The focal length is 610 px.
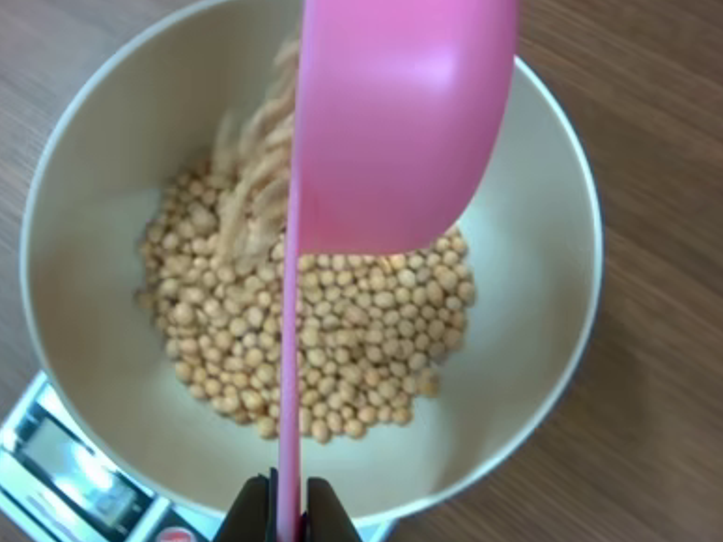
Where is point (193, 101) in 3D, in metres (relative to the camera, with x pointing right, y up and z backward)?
(-0.063, 0.063, -0.222)

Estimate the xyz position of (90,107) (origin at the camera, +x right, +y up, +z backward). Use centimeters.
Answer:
(-8.8, 5.3, -18.9)

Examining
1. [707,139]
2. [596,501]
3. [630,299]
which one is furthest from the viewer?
[707,139]

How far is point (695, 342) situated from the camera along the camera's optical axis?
27.3 cm

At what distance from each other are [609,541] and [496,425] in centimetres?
11.6

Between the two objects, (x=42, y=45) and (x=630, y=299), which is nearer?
(x=630, y=299)

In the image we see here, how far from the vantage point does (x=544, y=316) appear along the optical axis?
0.190m

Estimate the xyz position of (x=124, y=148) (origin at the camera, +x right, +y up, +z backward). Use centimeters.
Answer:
(-8.4, 4.3, -20.7)

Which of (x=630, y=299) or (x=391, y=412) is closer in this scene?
(x=391, y=412)

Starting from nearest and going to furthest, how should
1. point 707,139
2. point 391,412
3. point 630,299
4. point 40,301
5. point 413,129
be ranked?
point 413,129 < point 40,301 < point 391,412 < point 630,299 < point 707,139

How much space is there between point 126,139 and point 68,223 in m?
0.038

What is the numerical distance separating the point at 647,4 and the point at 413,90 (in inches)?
10.68

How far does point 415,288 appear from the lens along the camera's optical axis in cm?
22.7

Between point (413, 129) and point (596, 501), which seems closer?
point (413, 129)

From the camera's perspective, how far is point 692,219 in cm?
28.8

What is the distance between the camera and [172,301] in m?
0.218

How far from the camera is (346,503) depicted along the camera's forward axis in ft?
0.544

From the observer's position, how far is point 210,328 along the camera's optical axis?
0.705ft

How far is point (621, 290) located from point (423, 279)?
0.339ft

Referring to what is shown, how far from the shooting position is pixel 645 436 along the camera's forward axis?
0.858 ft

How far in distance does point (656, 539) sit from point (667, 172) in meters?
0.159

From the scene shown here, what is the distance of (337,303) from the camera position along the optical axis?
0.218 meters

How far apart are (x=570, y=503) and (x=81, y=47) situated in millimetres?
321
